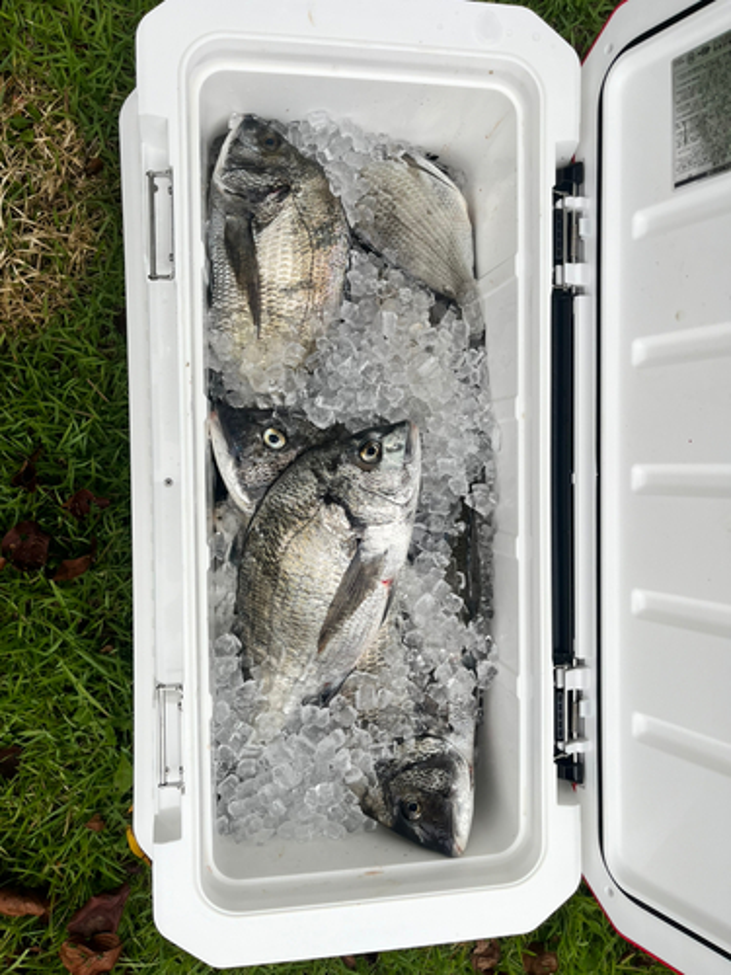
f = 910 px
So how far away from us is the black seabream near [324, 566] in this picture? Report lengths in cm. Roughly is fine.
71 centimeters.

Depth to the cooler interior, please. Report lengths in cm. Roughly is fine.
70 centimeters.

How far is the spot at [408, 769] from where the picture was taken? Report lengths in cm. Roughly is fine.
74 centimeters.

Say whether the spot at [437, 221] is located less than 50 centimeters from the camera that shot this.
No.

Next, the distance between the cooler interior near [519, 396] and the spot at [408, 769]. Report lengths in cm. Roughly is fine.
31 centimeters.

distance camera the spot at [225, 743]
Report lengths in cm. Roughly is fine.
72 centimeters.

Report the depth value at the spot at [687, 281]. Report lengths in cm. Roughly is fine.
63 centimeters.

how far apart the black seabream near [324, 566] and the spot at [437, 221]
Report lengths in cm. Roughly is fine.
31 centimeters.

